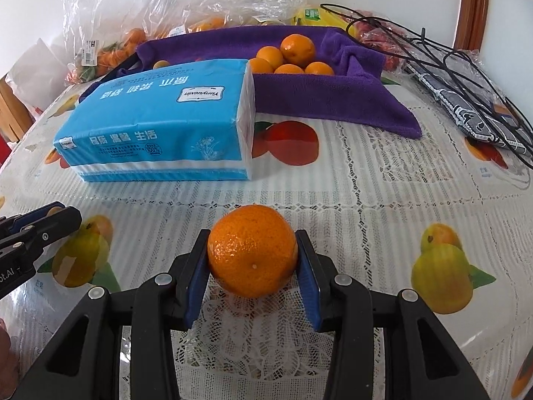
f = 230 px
Is the orange at (251, 244) more than 9.7 centimetres wide, edge to edge?

Nope.

